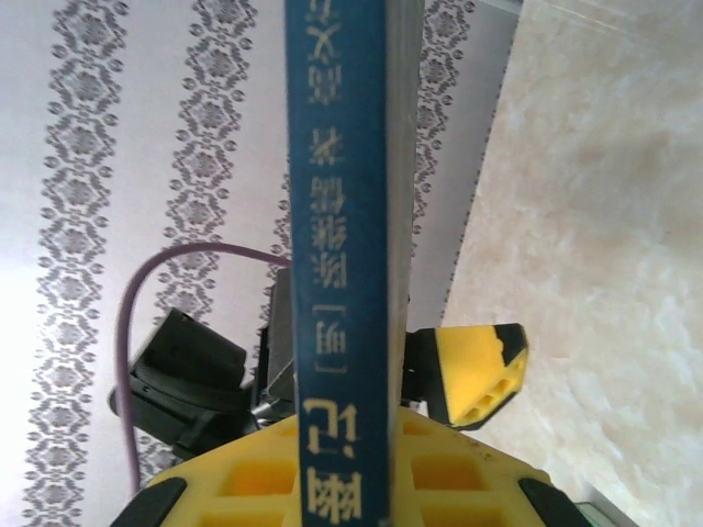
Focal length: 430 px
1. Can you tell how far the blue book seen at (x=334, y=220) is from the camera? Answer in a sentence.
It's 1.9 inches away.
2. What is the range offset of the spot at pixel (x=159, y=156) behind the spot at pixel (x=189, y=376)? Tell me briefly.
Roughly 10.1 inches.
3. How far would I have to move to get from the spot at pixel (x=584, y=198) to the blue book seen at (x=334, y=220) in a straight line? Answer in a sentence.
It's about 15.3 inches.
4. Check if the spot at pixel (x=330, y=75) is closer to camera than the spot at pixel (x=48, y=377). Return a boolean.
true
